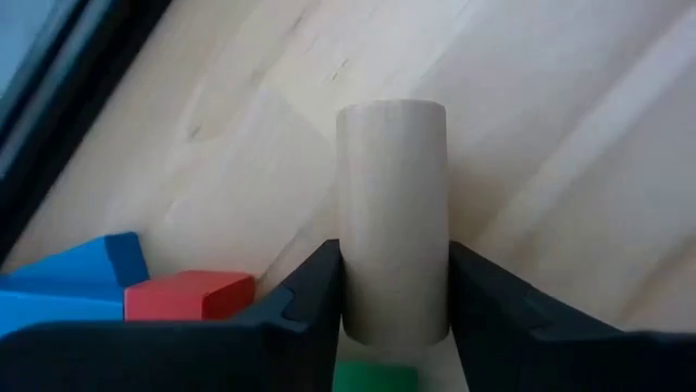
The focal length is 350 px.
Estimate depth: the pale cylinder seen at (x=393, y=218).
a) 4.1 cm b) 2.0 cm c) 8.4 cm

c)

Could you estimate how far the spot at (x=488, y=359) is from the camera?
a) 7.3 cm b) 4.0 cm

a)

Tell me how far it is between the spot at (x=206, y=282) and the pale cylinder seen at (x=393, y=218).
a) 7.2 cm b) 2.6 cm c) 4.3 cm

a)

please estimate depth for the spot at (x=651, y=209)
a) 3.2 cm b) 5.7 cm c) 1.8 cm d) 10.1 cm

d)

Can you estimate how far the spot at (x=392, y=327) is from the spot at (x=488, y=359)?
a) 1.1 cm b) 2.2 cm c) 4.5 cm d) 9.1 cm

b)

Along the viewing direction, how far away is the spot at (x=435, y=196)?
a) 38.5 cm b) 8.7 cm c) 18.3 cm

b)

What's the depth of the spot at (x=117, y=308) in this frame?
a) 11.1 cm b) 6.9 cm

a)

between the spot at (x=392, y=327) and the spot at (x=206, y=282) which is further from camera
a) the spot at (x=392, y=327) b) the spot at (x=206, y=282)

b)

